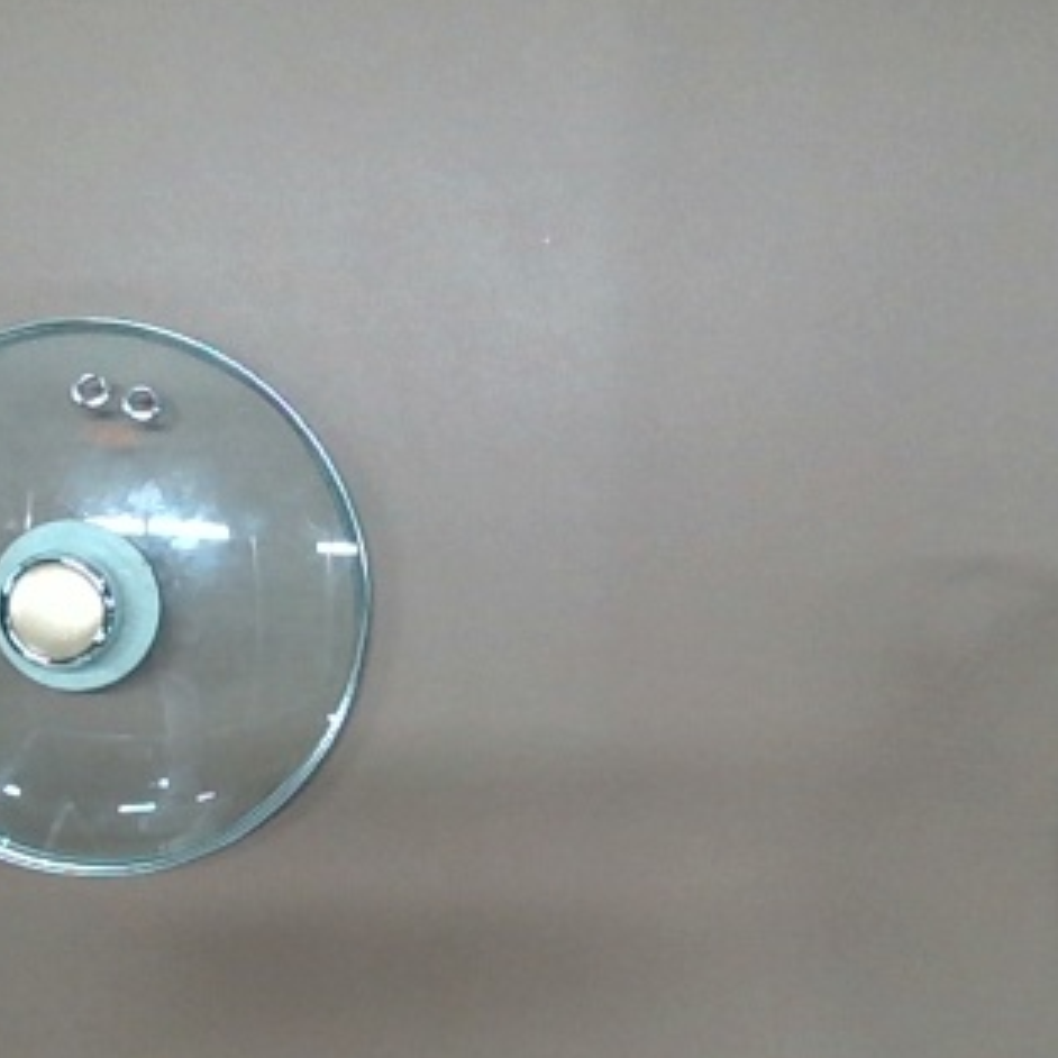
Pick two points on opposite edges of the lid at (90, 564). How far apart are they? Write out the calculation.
Real size: about 23.5 cm
Opposite edges: (90, 321), (90, 874)
Apparent size = 874 - 321 = 553 px
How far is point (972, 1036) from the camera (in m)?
0.577
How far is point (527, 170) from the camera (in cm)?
53.6
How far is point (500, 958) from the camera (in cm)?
57.4
